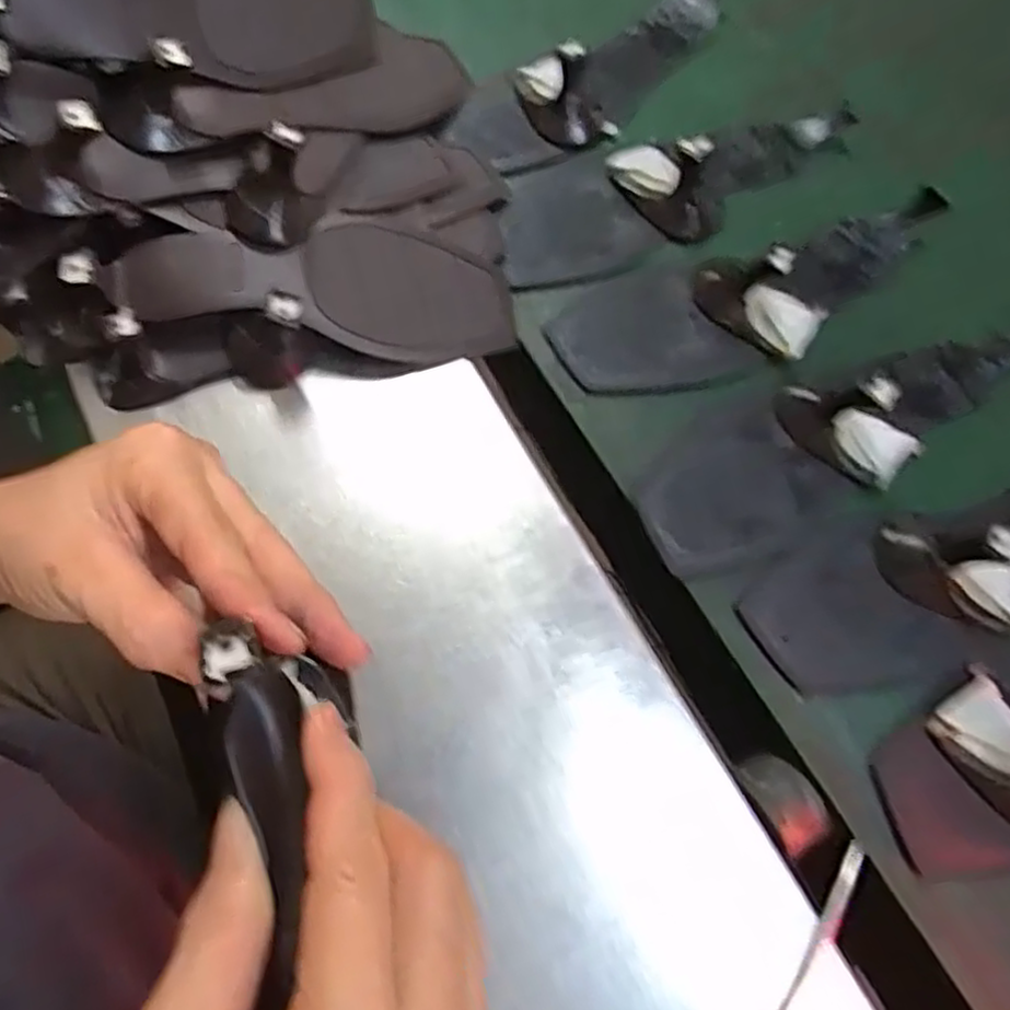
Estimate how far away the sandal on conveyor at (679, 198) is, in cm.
45.6
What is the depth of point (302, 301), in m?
0.385
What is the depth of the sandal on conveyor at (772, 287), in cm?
42.9
